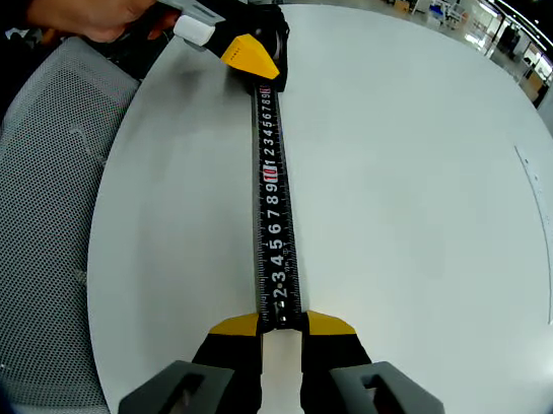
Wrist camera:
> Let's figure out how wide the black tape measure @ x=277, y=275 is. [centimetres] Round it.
2 cm
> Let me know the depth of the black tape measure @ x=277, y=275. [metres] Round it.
0.12 m
